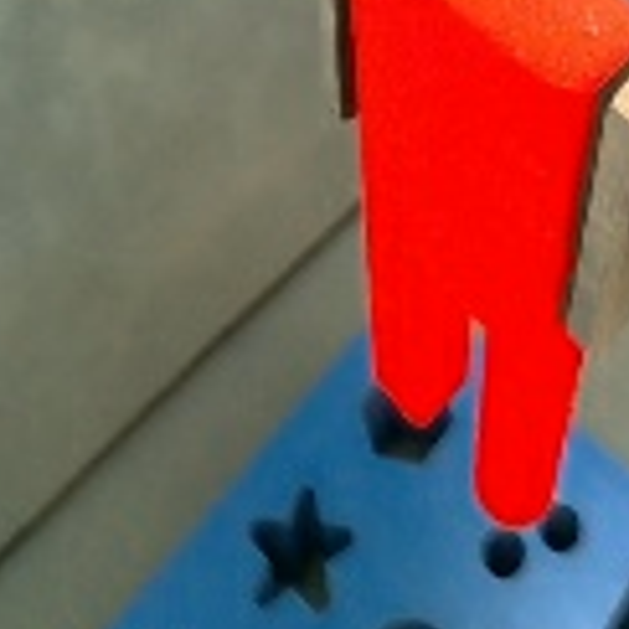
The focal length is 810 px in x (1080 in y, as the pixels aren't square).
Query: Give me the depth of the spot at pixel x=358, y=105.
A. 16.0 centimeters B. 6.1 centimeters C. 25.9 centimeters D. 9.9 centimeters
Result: A.
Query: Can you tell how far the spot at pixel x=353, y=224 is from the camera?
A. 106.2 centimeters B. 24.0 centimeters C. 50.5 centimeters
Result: C.
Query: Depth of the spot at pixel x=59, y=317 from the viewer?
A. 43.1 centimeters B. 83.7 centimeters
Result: A.
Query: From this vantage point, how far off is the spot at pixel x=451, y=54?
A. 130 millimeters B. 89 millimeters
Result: A.
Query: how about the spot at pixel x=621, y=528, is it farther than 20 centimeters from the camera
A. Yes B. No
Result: A.
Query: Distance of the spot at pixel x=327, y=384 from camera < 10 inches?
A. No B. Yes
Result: A.
